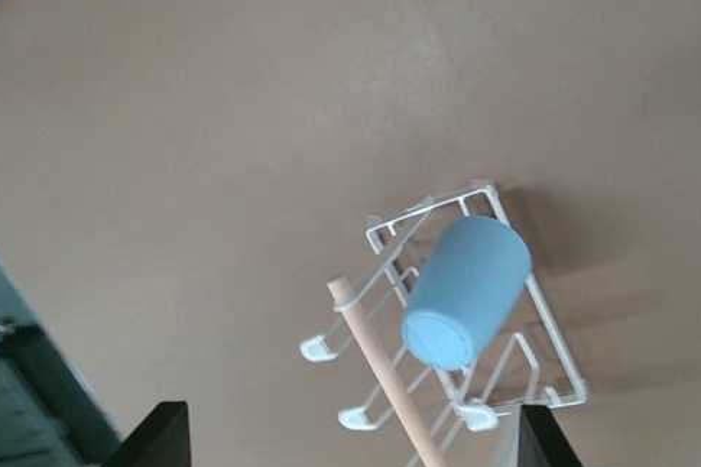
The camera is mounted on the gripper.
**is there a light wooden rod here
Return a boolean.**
true

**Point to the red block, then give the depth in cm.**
can't see any red block

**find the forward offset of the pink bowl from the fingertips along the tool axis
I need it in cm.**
not visible

